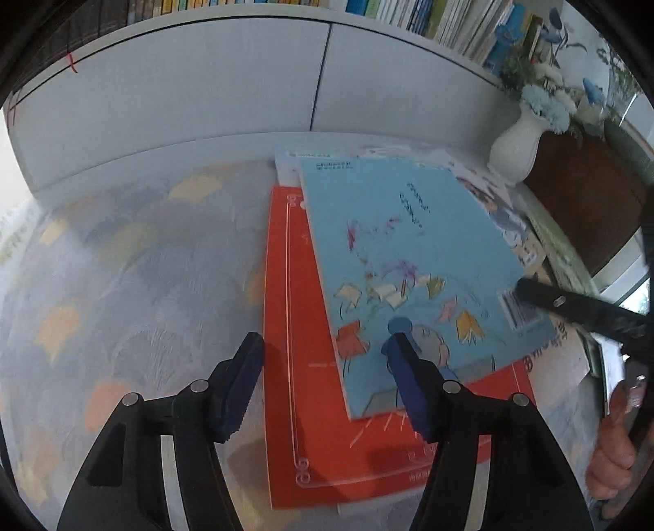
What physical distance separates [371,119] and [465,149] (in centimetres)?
24.3

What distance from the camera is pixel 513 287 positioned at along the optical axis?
14.4cm

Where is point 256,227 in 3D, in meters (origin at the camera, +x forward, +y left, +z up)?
(0.186, 0.052, 0.034)

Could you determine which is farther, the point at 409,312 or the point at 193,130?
the point at 193,130

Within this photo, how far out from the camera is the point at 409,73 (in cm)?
27.6

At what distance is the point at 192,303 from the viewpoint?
0.463 feet

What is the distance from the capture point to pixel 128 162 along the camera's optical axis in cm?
22.9

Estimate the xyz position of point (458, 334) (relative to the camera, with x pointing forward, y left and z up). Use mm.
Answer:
(124, -76, -35)

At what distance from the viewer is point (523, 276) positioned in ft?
0.49

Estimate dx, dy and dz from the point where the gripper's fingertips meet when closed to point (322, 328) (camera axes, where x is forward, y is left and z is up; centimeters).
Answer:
(-0.4, 0.0, 0.6)

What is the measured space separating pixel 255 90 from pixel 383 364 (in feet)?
1.09

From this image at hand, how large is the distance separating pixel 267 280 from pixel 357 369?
0.234ft

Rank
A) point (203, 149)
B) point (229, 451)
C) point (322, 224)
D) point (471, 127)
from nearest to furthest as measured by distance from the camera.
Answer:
point (229, 451) < point (322, 224) < point (203, 149) < point (471, 127)

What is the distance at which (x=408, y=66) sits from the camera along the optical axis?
0.868ft

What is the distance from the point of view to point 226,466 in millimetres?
91

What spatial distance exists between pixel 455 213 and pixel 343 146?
0.18m

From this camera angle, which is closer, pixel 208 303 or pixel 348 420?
pixel 348 420

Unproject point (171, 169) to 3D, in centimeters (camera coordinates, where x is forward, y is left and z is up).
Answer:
(22.6, 17.0, 11.5)

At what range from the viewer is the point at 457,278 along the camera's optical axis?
0.15 m

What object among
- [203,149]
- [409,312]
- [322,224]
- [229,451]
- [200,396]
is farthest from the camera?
[203,149]

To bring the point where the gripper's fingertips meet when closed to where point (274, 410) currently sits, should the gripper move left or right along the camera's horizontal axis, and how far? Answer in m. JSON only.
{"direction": "left", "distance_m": 0.022}

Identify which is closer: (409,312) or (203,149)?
(409,312)

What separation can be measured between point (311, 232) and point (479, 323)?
4.82 inches

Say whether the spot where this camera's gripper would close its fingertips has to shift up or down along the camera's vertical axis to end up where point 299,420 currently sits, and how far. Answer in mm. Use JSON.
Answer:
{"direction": "down", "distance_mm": 32}

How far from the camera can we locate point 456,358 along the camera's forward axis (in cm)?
11.7

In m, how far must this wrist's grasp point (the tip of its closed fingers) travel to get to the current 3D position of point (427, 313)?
0.06

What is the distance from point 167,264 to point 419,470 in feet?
0.65
